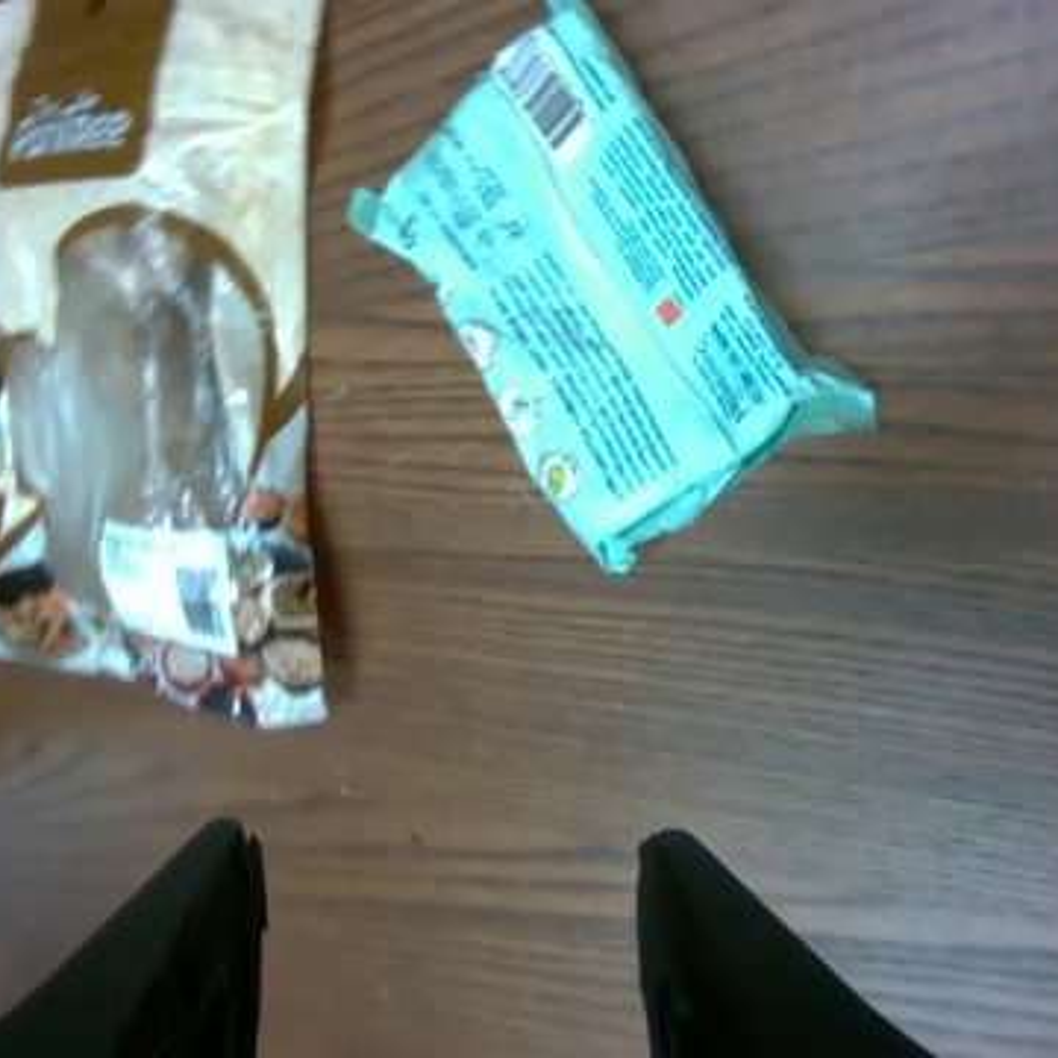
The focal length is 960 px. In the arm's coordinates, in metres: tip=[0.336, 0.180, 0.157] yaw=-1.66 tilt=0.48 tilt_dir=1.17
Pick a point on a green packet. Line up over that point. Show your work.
Green packet: pixel (653, 380)
Spot straight below the gripper: (771, 495)
Error right in the picture ≈ -0.025 m
Error up in the picture ≈ 0.030 m
Picture right, in the arm's axes = (cos(yaw), sin(yaw)) = (cos(-1.66), sin(-1.66)) = (-0.089, -0.996)
Picture up, in the arm's axes = (-sin(yaw), cos(yaw)) = (0.996, -0.089)
Move = error right * picture right + error up * picture up = -0.025 * (-0.089, -0.996) + 0.030 * (0.996, -0.089) = (0.032, 0.022) m
Goal = tip + move = (0.336, 0.180) + (0.032, 0.022) = (0.368, 0.202) m
Distance to move = sqrt(0.032^2 + 0.022^2) = 0.039 m
Lined up before the move (within 0.02 m)? 0.039 >= 0.02, so no
